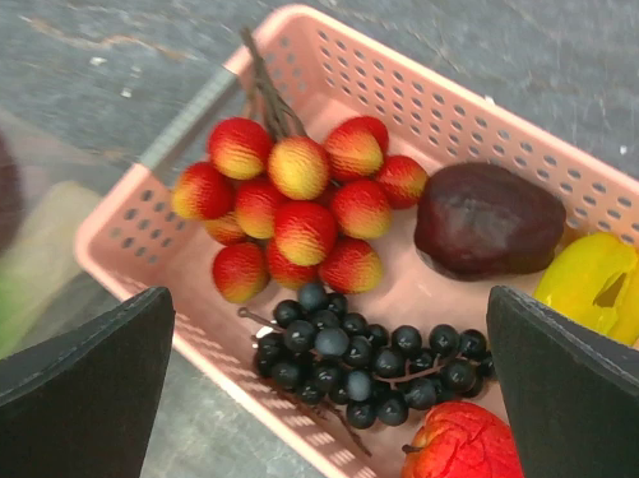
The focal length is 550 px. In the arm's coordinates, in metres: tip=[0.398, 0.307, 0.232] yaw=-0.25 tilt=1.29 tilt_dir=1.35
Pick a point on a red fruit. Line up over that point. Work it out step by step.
Red fruit: at (237, 145)
Where the gripper would land: (364, 384)
Error right in the image ≈ -0.067 m
Error up in the image ≈ 0.124 m
Image right, in the arm's axes = (cos(yaw), sin(yaw)) = (cos(-0.25), sin(-0.25)) = (0.969, -0.247)
Image up, in the arm's axes = (-sin(yaw), cos(yaw)) = (0.247, 0.969)
Move = error right × image right + error up × image up = -0.067 × (0.969, -0.247) + 0.124 × (0.247, 0.969) = (-0.034, 0.137) m
New position = tip + move = (0.398, 0.307) + (-0.034, 0.137) = (0.364, 0.444) m
Distance to move = √((-0.034)² + 0.137²) = 0.141 m
Already lined up (within 0.02 m)? 0.141 ≥ 0.02, so no
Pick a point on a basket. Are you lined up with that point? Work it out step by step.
Basket: at (343, 78)
Where the gripper would land: (364, 384)
Error right in the image ≈ -0.011 m
Error up in the image ≈ 0.206 m
Image right, in the arm's axes = (cos(yaw), sin(yaw)) = (cos(-0.25), sin(-0.25)) = (0.969, -0.247)
Image up, in the arm's axes = (-sin(yaw), cos(yaw)) = (0.247, 0.969)
Move = error right × image right + error up × image up = -0.011 × (0.969, -0.247) + 0.206 × (0.247, 0.969) = (0.040, 0.202) m
New position = tip + move = (0.398, 0.307) + (0.040, 0.202) = (0.438, 0.509) m
Distance to move = √(0.040² + 0.202²) = 0.206 m
Lined up (within 0.02 m)? 0.206 ≥ 0.02, so no
